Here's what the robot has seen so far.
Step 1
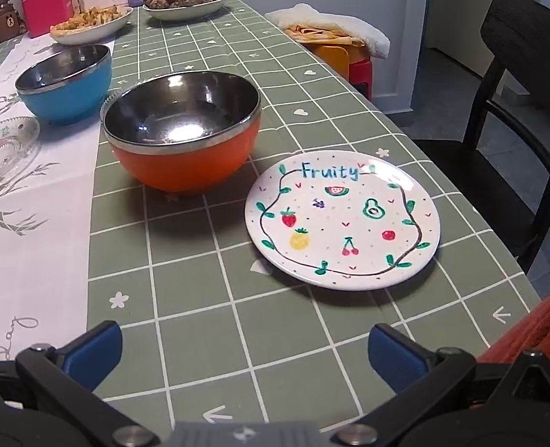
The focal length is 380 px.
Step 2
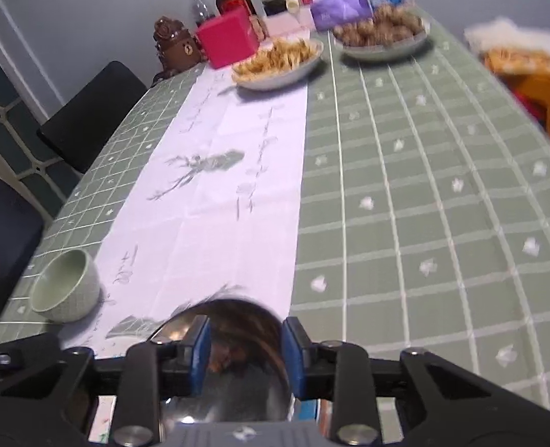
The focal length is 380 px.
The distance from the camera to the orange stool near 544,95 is 76.3 centimetres.
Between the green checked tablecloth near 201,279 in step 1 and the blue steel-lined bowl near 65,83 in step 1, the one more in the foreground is the green checked tablecloth.
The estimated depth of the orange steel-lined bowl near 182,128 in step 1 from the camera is 33.4 centimetres.
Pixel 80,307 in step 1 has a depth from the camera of 23.9 centimetres.
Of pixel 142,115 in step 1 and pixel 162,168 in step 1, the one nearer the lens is pixel 162,168 in step 1.
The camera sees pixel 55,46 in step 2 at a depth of 112.5 centimetres.
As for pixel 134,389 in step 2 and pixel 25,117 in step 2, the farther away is pixel 25,117 in step 2.
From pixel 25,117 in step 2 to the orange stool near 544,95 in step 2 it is 200.7 centimetres.
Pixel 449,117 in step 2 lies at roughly 45.5 centimetres from the camera.
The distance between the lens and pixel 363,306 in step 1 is 24.1 centimetres.
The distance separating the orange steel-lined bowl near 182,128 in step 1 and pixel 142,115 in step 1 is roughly 3.9 centimetres.
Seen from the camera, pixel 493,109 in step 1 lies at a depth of 81.2 centimetres.
